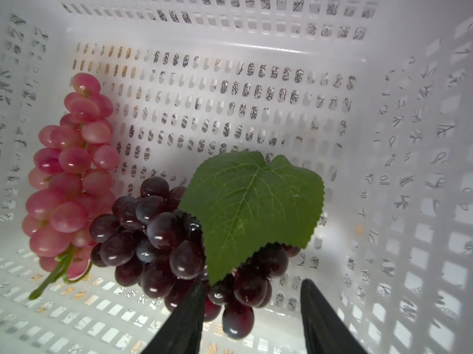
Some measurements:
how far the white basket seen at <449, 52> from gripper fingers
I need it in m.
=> about 0.14 meters
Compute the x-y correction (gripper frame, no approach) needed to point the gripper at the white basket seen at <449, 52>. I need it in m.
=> 0.09 meters right, then 0.10 meters up
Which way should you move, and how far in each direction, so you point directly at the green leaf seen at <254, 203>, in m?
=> 0.00 meters right, then 0.04 meters up
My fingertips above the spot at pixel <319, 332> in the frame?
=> yes
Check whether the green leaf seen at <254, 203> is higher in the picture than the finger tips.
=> yes
